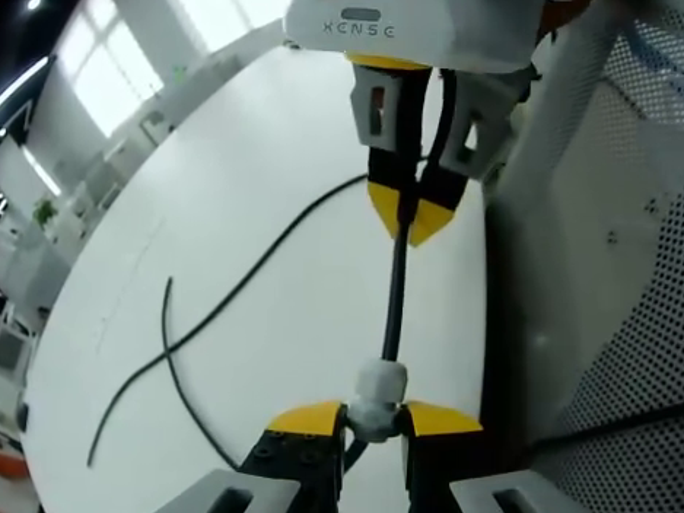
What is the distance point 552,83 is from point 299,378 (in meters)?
0.30

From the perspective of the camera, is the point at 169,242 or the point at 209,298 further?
the point at 169,242

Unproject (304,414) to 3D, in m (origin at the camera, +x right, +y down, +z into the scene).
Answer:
(-0.014, 0.055, 0.097)

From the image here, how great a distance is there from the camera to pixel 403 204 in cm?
16.8

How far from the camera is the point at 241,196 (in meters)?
0.45

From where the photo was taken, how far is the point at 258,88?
91.7 centimetres

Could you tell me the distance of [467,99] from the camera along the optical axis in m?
0.11

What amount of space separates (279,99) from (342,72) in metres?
0.17

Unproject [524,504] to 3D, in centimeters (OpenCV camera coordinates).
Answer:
(3.7, 5.3, 4.0)

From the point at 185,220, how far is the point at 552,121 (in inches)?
20.94

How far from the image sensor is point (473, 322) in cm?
20.6

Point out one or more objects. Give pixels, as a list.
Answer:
- white cable gland (378,394)
- black cable (397,284)

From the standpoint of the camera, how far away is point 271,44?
1.93 m

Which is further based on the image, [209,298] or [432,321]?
[209,298]

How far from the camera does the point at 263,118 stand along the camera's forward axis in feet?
2.16

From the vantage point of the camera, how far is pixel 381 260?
0.901ft

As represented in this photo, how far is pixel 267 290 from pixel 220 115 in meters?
0.81

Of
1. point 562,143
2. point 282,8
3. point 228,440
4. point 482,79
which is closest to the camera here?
point 482,79
